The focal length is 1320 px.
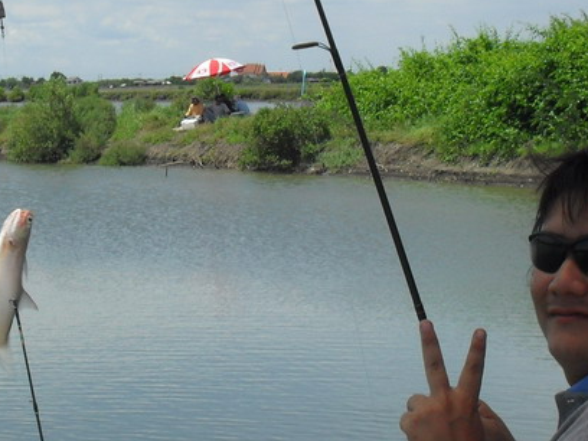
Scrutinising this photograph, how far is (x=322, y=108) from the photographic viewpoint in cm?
3094

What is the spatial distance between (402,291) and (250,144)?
18.5 metres

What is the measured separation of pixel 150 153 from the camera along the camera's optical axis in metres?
32.1

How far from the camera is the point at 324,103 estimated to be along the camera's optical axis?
30968 millimetres

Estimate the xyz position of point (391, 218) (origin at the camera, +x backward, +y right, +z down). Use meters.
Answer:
(-2.78, 0.20, 0.00)

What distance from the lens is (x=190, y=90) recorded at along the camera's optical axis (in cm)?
3856

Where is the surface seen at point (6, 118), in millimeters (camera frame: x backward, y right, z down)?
(-31504, -6839, -2410)

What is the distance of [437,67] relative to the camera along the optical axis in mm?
32873

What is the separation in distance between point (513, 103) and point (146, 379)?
2098 centimetres

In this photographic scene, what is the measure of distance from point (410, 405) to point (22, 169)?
90.0ft

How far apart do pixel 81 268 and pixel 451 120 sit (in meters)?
16.4

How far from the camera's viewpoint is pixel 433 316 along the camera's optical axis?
11603 mm

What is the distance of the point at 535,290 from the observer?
1644 mm

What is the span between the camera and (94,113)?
108 ft

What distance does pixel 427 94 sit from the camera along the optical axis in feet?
104

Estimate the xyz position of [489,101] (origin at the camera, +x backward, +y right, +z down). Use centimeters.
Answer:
(-2877, 423, -257)

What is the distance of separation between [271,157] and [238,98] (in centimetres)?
1144

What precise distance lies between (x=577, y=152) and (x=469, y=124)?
1073 inches
